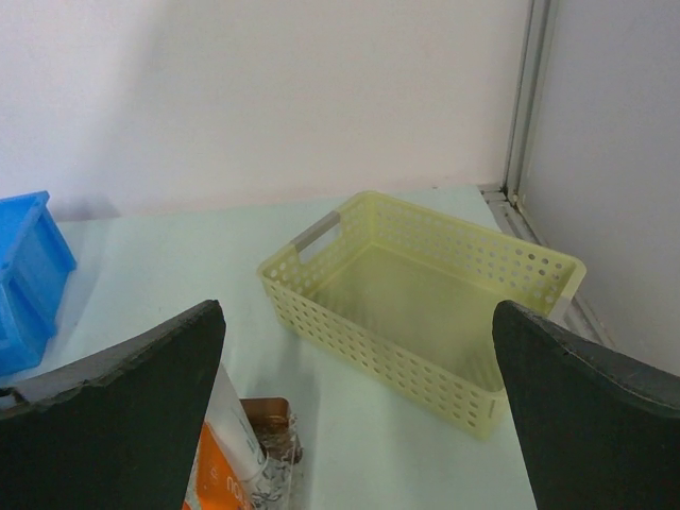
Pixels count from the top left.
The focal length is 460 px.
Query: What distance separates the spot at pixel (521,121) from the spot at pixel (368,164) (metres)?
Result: 0.250
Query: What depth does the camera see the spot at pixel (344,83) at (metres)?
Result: 0.681
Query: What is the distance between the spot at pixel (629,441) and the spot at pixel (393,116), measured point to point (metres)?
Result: 0.689
